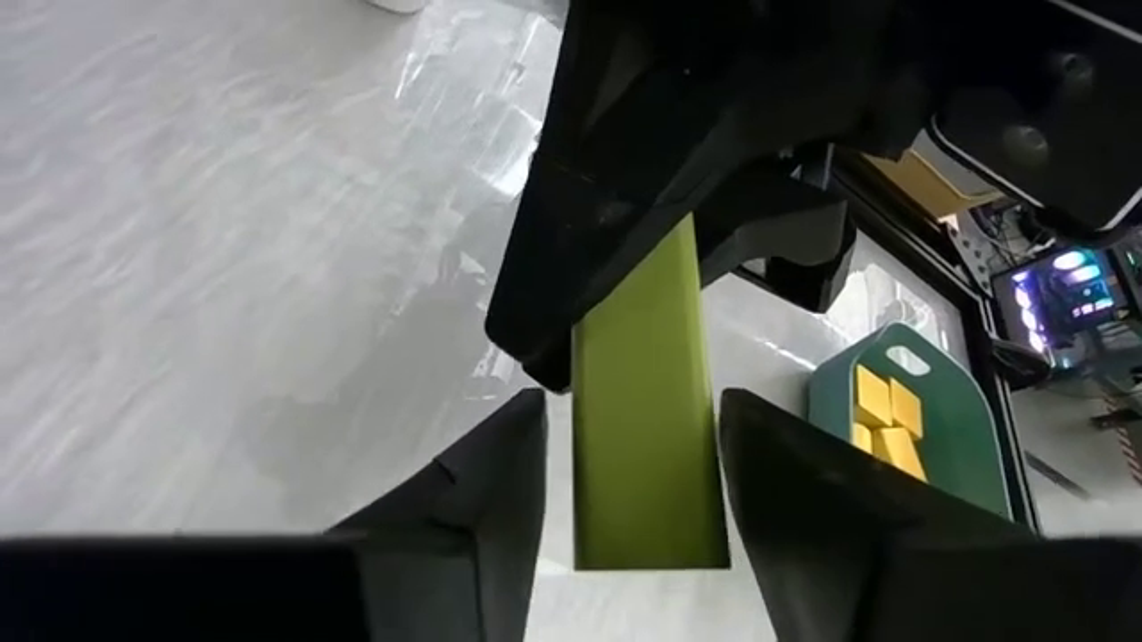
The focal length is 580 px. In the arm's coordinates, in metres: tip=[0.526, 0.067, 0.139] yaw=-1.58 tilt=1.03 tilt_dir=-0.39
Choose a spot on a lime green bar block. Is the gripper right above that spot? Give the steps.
Lime green bar block: at (648, 482)
Spot straight below the gripper: (628, 421)
Error right in the image ≈ -0.004 m
Error up in the image ≈ -0.015 m
Image right, in the arm's axes = (cos(yaw), sin(yaw)) = (cos(-1.58), sin(-1.58)) = (-0.009, -1.000)
Image up, in the arm's axes = (-sin(yaw), cos(yaw)) = (1.000, -0.009)
Move = error right * image right + error up * image up = -0.004 * (-0.009, -1.000) + (-0.015) * (1.000, -0.009) = (-0.015, 0.004) m
Goal = tip + move = (0.526, 0.067) + (-0.015, 0.004) = (0.511, 0.071) m
Distance to move = sqrt((-0.015)^2 + 0.004^2) = 0.016 m
Lined up (within 0.02 m)? 0.016 < 0.02, so yes
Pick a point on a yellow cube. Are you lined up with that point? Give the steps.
Yellow cube: at (869, 386)
Spot straight below the gripper: (628, 421)
Error right in the image ≈ 0.257 m
Error up in the image ≈ 0.110 m
Image right, in the arm's axes = (cos(yaw), sin(yaw)) = (cos(-1.58), sin(-1.58)) = (-0.009, -1.000)
Image up, in the arm's axes = (-sin(yaw), cos(yaw)) = (1.000, -0.009)
Move = error right * image right + error up * image up = 0.257 * (-0.009, -1.000) + 0.110 * (1.000, -0.009) = (0.108, -0.258) m
Goal = tip + move = (0.526, 0.067) + (0.108, -0.258) = (0.634, -0.191) m
Distance to move = sqrt(0.108^2 + (-0.258)^2) = 0.280 m
Lined up (within 0.02 m)? 0.280 >= 0.02, so no
